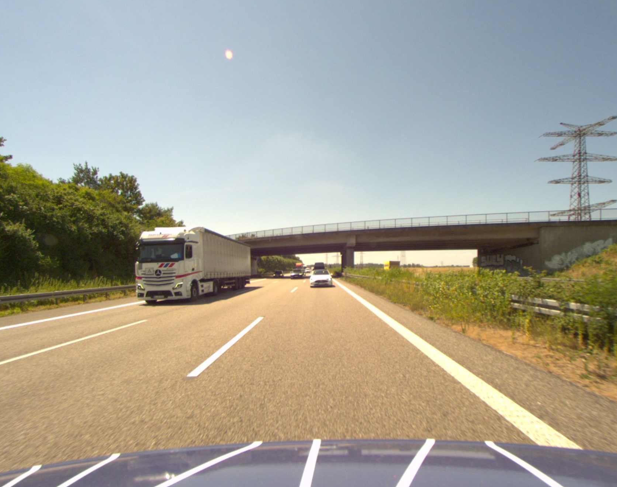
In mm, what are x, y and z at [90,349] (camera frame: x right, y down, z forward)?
(-4831, 2375, 7392)

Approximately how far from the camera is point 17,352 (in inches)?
291

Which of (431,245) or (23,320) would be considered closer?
(23,320)

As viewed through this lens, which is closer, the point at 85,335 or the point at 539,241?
the point at 85,335

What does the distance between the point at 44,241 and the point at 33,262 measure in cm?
278

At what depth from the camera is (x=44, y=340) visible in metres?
8.74

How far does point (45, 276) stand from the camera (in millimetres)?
22388

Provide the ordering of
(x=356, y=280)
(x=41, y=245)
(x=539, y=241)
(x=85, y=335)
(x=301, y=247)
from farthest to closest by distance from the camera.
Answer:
(x=301, y=247) > (x=539, y=241) > (x=356, y=280) > (x=41, y=245) > (x=85, y=335)

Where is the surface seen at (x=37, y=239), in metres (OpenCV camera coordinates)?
(-17.75, -0.15, 22.62)

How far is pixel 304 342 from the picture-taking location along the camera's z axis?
7.42 metres

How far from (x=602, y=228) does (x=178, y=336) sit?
45363mm

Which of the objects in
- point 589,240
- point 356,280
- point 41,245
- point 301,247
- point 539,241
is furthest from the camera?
point 301,247

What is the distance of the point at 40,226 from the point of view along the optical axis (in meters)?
22.9

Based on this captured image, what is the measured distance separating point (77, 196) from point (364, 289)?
2474 cm

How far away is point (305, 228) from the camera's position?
181 feet

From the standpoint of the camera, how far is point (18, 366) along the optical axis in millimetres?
6213

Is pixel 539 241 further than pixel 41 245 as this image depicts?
Yes

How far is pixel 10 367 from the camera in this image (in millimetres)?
6114

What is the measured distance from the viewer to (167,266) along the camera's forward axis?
1641 cm

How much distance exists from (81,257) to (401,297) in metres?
26.2

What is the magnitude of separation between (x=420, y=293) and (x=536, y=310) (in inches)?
276

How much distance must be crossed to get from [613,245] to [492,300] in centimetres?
3751

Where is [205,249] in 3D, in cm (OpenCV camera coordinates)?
(-588, 42, 1945)
